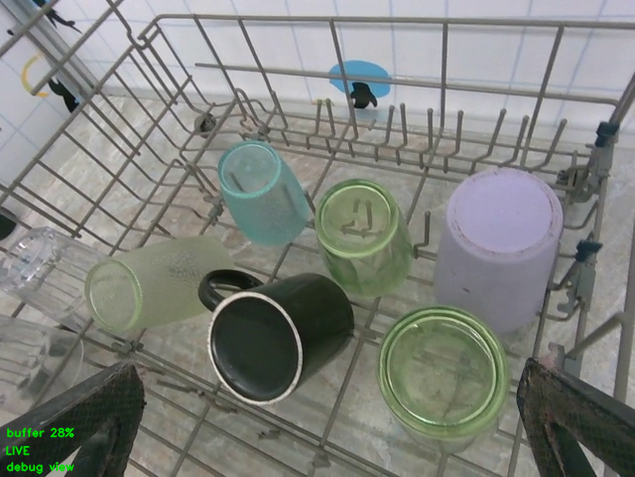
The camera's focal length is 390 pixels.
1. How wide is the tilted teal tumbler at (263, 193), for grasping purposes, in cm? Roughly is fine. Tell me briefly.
Looks like 7 cm.
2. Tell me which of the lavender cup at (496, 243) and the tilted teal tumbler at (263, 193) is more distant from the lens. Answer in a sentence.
The tilted teal tumbler is the farther one.
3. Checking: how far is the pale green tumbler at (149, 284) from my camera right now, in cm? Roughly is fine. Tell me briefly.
Close to 30 cm.
